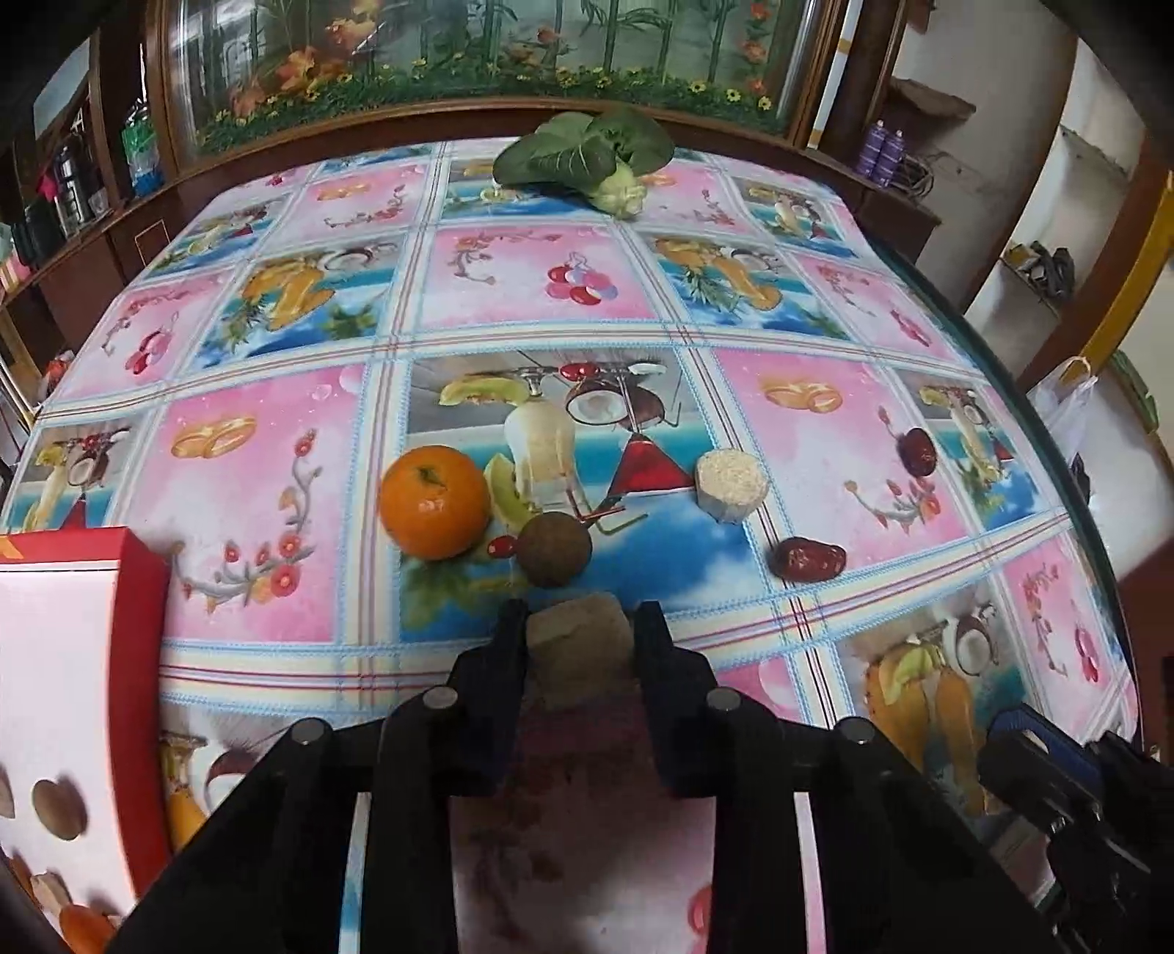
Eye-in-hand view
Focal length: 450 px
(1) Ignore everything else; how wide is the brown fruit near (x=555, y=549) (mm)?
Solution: 23 millimeters.
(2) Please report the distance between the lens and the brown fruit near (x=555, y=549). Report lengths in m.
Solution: 0.128 meters.
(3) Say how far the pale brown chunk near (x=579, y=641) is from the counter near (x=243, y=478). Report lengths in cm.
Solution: 14.9 centimeters.
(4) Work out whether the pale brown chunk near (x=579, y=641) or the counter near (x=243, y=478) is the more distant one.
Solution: The counter.
